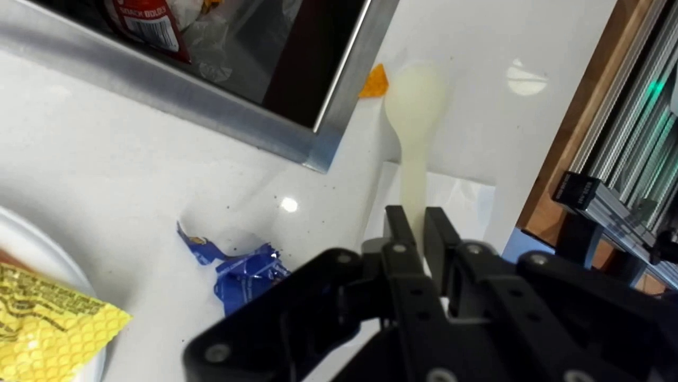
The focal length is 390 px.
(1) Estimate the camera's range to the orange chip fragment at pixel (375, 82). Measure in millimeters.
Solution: 213 millimeters
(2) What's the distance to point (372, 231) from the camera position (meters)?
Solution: 0.244 meters
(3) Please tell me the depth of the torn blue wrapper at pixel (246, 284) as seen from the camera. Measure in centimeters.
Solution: 19.9 centimeters
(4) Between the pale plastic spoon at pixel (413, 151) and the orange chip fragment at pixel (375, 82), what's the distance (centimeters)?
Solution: 4.8 centimeters
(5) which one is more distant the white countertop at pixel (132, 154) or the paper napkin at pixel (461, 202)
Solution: the paper napkin
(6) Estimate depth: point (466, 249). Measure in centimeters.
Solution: 12.7 centimeters
